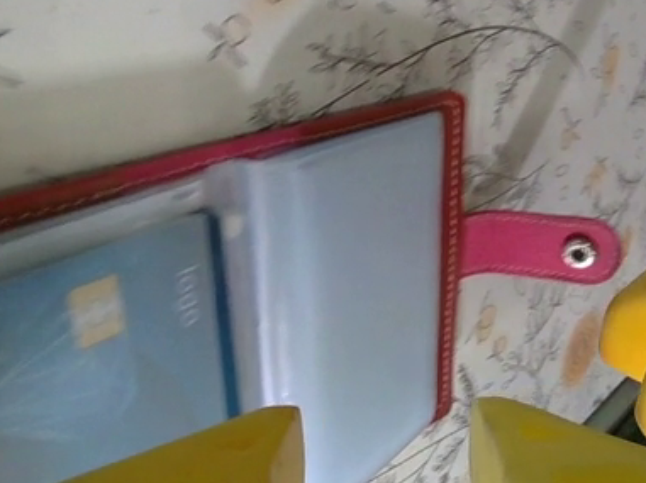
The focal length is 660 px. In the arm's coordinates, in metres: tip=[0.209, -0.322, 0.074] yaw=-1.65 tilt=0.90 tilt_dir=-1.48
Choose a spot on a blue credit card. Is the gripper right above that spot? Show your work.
Blue credit card: pixel (73, 365)
Where the gripper would land: (187, 331)
Error right in the image ≈ -0.020 m
Error up in the image ≈ 0.003 m
Image right, in the arm's axes = (cos(yaw), sin(yaw)) = (cos(-1.65), sin(-1.65)) = (-0.079, -0.997)
Image up, in the arm's axes = (-sin(yaw), cos(yaw)) = (0.997, -0.079)
Move = error right × image right + error up × image up = -0.020 × (-0.079, -0.997) + 0.003 × (0.997, -0.079) = (0.005, 0.020) m
Goal = tip + move = (0.209, -0.322) + (0.005, 0.020) = (0.214, -0.302) m
Length of the move = √(0.005² + 0.020²) = 0.021 m
Lined up (within 0.02 m)? 0.021 ≥ 0.02, so no
